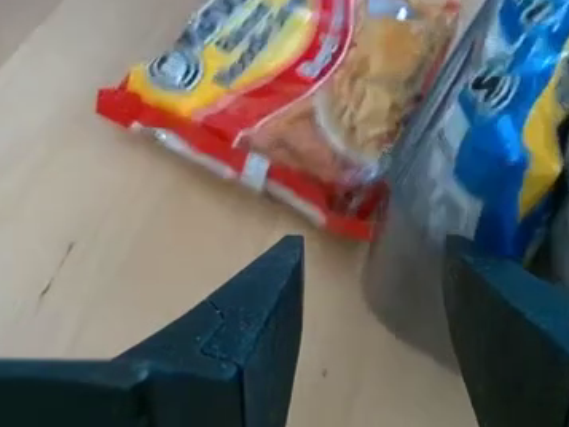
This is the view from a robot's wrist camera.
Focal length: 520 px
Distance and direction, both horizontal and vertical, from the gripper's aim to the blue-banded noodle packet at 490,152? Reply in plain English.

The alignment correction needed for the blue-banded noodle packet at 490,152 in the gripper frame is 2.5 cm right and 2.1 cm up.

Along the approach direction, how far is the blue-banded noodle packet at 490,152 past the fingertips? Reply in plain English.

To be level with the blue-banded noodle packet at 490,152, the gripper must still advance 0.7 cm.

